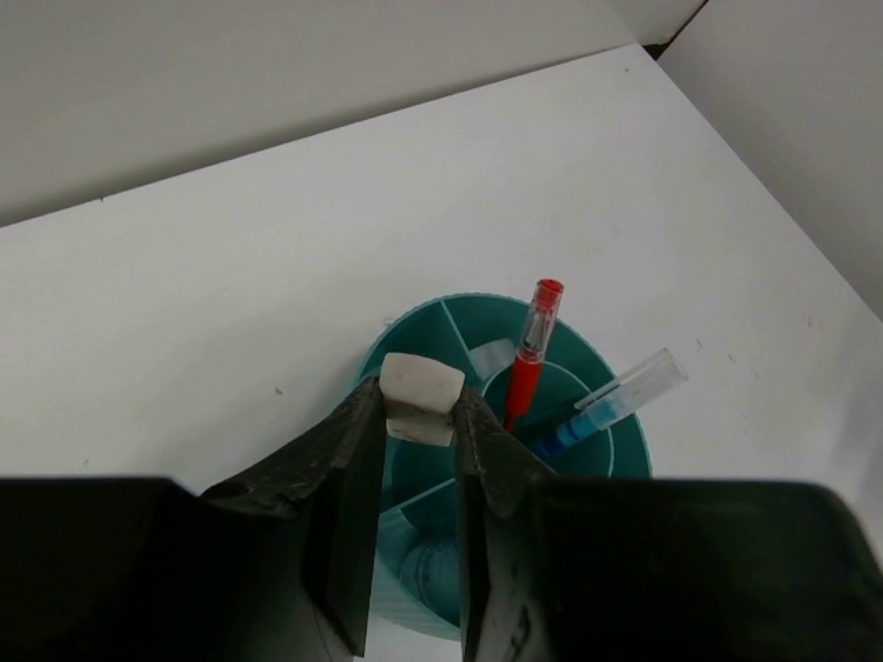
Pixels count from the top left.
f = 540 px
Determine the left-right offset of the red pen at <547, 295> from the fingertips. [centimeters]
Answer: Looks like 4.2 cm to the right.
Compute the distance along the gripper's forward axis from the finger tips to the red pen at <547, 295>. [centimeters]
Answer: 4.7 cm along the approach axis.
